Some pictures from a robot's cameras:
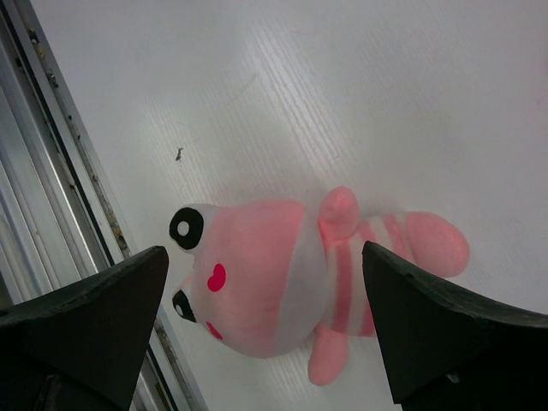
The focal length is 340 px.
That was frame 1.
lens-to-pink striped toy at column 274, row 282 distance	19 centimeters
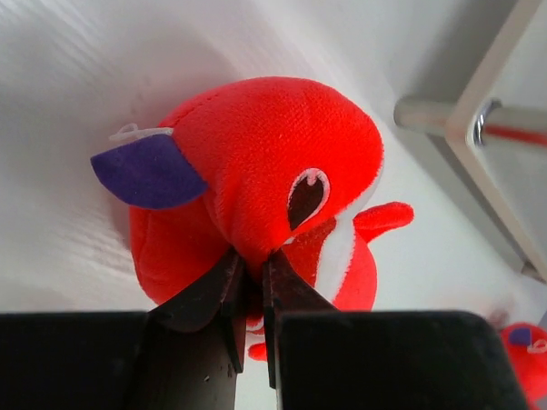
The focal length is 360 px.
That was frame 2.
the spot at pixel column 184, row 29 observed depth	17 centimeters
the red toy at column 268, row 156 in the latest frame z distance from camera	11 centimeters
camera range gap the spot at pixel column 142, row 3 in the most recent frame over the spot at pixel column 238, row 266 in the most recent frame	5 centimeters
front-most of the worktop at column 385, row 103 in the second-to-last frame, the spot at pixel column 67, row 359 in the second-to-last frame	The spot at pixel column 67, row 359 in the second-to-last frame
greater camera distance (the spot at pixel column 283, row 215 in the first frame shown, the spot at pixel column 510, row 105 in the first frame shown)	The spot at pixel column 510, row 105 in the first frame shown
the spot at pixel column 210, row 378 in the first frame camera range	28 centimeters
